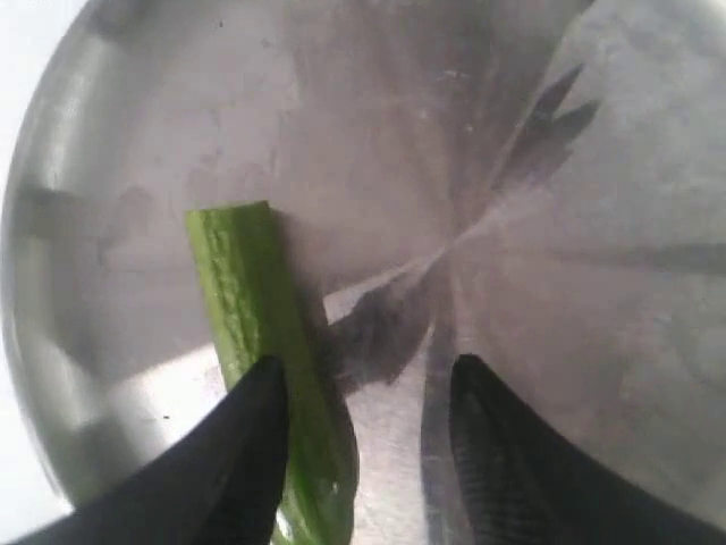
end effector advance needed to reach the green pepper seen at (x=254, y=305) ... 3.1cm.
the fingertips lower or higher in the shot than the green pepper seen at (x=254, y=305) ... Lower.
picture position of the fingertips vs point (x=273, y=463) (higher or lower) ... Higher.
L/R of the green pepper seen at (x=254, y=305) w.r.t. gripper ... Left.
